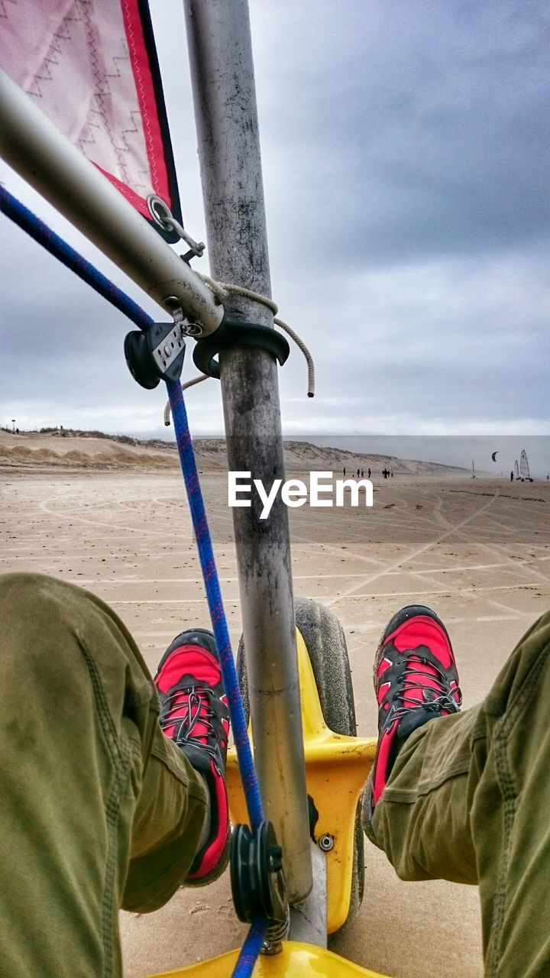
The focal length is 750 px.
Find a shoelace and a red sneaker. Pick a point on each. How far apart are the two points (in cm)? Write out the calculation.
Shoelace: at (192, 719), depth ≈ 83.6 cm
Red sneaker: at (199, 732), depth ≈ 80.2 cm
Offset across the image ≈ 1.2 cm
Depth offset = 83.6 - 80.2 = 3.4 cm
Total distance = sqrt(offset across the image^2 + depth offset^2) = sqrt(1.2^2 + 3.4^2) = 3.6 cm
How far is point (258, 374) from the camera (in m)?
0.57
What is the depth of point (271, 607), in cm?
61.2
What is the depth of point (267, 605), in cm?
61.1
